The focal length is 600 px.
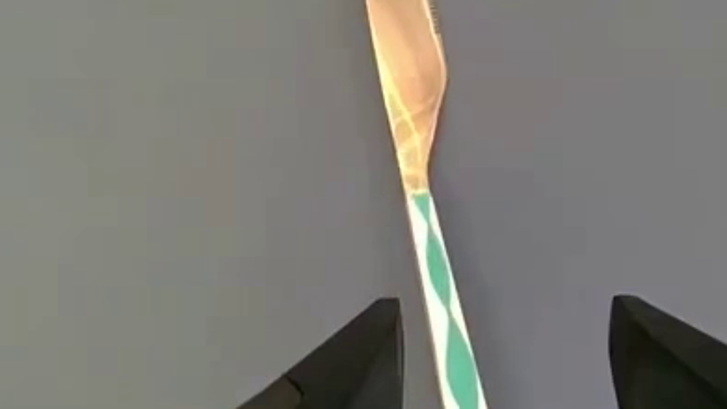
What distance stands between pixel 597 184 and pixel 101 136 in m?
0.14

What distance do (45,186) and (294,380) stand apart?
13.2 cm

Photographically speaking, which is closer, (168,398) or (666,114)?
(666,114)

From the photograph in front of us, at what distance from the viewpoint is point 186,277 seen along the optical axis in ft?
0.56

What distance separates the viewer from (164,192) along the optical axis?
172 millimetres

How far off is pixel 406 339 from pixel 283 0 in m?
0.10

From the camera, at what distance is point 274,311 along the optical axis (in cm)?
16.9

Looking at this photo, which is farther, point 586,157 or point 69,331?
point 69,331

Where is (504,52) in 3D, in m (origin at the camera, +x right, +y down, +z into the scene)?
(0.038, -0.040, 0.157)

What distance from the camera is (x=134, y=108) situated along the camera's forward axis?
17.2 centimetres

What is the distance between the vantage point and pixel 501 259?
6.26 inches

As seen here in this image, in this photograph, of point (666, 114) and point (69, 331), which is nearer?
point (666, 114)

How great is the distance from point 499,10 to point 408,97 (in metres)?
0.03

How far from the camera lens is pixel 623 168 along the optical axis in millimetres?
153

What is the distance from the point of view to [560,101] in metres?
0.15

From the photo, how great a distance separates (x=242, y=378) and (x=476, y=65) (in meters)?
0.11

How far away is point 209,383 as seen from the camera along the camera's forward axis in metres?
0.17

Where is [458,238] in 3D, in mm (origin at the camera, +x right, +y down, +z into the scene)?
(26, 9, 160)

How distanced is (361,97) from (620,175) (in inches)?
2.85

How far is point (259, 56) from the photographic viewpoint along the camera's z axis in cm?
16.7

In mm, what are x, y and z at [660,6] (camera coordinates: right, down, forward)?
(78, -52, 150)
